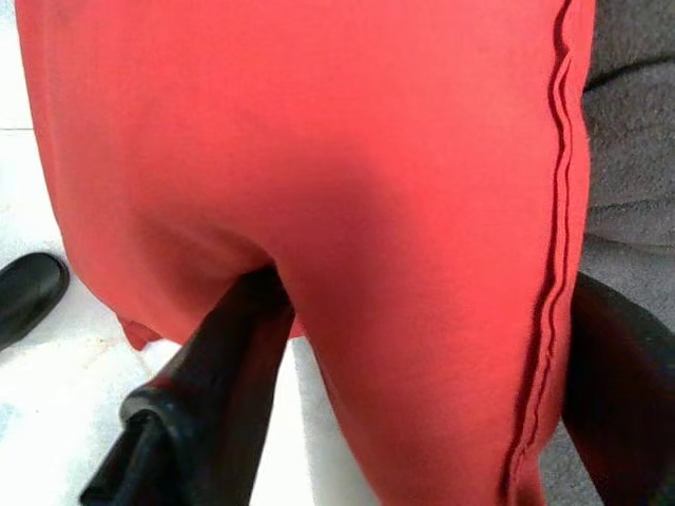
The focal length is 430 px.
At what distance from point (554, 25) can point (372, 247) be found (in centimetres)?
4.1

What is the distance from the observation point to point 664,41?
74 mm

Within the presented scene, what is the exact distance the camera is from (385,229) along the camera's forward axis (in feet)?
0.20

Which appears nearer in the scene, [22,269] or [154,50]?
[154,50]

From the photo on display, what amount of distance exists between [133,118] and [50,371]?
54.0 cm

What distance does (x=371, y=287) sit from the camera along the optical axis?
0.07 meters

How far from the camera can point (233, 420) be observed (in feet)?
0.21

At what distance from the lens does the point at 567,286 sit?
6.7 centimetres

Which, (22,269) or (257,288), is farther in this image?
(22,269)

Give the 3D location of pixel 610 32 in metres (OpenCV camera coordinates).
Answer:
(0.051, -0.040, 0.078)

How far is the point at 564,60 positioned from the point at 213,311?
0.07 metres

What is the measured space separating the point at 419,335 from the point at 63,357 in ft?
1.85

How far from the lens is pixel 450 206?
0.197ft

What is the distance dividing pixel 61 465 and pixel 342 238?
58.2 centimetres

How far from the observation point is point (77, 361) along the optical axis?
0.51m

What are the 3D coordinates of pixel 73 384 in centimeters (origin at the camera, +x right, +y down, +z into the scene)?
(-30.8, 16.0, 50.1)

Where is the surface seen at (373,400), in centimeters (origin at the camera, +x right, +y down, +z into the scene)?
(0.6, 2.5, 7.1)

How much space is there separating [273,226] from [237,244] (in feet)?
0.04

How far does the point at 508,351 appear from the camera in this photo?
0.07m

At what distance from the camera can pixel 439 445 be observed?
69mm
